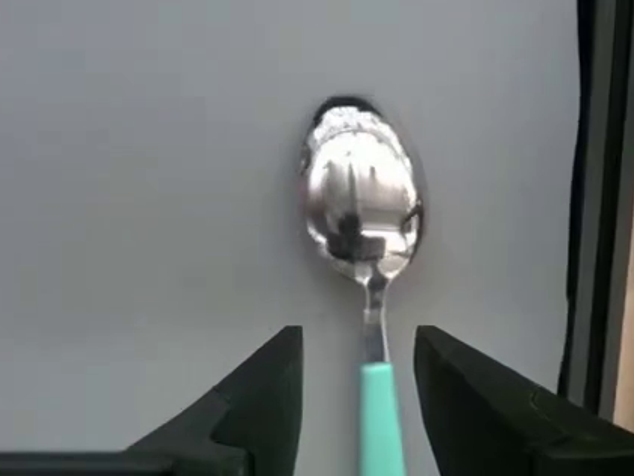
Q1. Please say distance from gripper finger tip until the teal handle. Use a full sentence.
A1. The teal handle is located 0.074 m from the end effector's fingertips.

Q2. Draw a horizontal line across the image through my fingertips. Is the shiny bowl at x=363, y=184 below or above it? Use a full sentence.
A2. The shiny bowl at x=363, y=184 appears above the fingertips in the image.

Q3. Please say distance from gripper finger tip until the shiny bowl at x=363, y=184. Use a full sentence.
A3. The shiny bowl is located 0.065 m from the end effector's fingertips.

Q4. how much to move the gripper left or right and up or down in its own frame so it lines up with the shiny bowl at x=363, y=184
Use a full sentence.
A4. The sideways and vertical offset from the gripper's axis to the shiny bowl at x=363, y=184 is 0.002 m to the right and 0.025 m up.

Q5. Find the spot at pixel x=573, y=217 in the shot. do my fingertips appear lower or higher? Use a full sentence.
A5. The fingertips are lower in the shot.

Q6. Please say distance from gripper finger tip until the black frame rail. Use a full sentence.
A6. The black frame rail is located 0.120 m from the end effector's fingertips.

